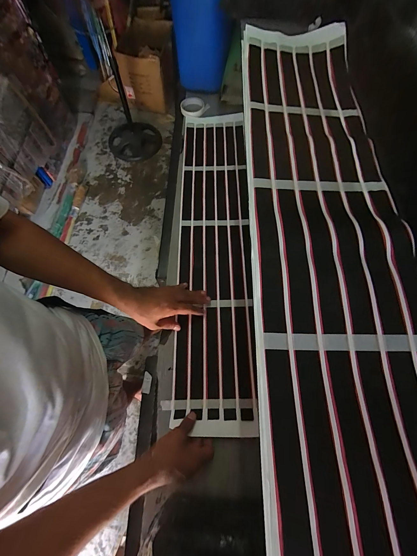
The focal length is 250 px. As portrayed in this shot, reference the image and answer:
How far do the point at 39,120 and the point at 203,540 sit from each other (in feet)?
6.779

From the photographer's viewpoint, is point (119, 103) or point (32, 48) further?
point (119, 103)

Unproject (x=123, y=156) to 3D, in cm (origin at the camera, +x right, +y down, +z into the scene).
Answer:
(-71.1, -101.0, 204.7)

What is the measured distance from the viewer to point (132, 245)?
1627mm

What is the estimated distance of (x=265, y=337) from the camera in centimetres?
28.8

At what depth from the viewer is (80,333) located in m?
0.488

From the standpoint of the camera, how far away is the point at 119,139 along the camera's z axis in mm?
2054

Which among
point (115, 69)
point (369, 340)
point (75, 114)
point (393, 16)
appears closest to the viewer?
point (369, 340)

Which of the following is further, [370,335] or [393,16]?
[393,16]

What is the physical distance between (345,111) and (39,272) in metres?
0.618

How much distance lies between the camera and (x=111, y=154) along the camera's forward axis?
1966 mm

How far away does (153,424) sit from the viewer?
0.517m

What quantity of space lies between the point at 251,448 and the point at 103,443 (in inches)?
11.98

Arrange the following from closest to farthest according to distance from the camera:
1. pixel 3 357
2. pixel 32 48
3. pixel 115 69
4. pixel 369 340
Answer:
pixel 3 357 → pixel 369 340 → pixel 32 48 → pixel 115 69

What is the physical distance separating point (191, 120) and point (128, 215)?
965 millimetres

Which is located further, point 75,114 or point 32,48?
point 75,114

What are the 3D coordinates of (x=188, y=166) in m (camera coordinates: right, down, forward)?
(-0.067, -0.368, 0.814)

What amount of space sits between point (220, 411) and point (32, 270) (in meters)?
0.442

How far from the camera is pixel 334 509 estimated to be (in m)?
0.268

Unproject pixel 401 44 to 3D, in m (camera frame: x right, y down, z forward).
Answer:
(0.377, -0.455, 0.480)

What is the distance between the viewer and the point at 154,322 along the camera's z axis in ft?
1.732

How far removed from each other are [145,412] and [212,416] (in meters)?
0.148

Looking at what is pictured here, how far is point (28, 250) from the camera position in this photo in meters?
0.384
